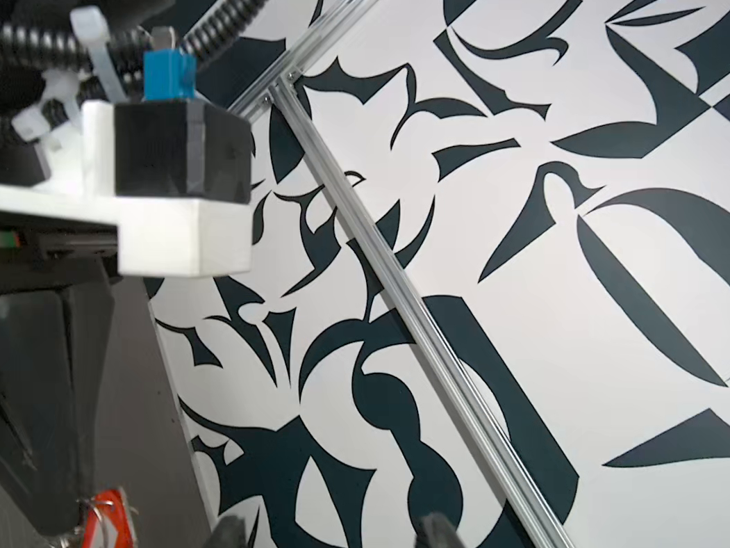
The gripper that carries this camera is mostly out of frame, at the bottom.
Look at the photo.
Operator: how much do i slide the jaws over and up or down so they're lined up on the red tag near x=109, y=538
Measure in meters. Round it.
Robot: Left 0.08 m / down 0.07 m.
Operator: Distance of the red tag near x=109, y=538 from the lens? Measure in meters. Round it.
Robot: 0.16 m.
